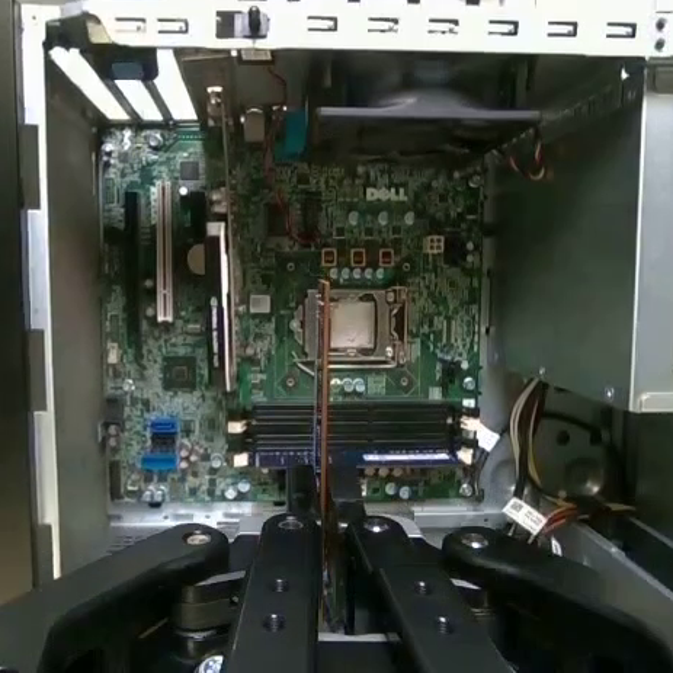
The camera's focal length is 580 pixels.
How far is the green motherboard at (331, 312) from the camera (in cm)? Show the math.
Real size ≈ 24.4 cm
Edges: (105, 316), (479, 311)
Size in the image = √((479 − 105)² + (316 − 311)²) = 374 px
Depth = focal length × real size ÷ size in the image = 580 × 24.4 ÷ 374 = 37.8 cm
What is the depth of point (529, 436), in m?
0.386
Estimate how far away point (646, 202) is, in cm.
23.1
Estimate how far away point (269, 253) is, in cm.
37.1
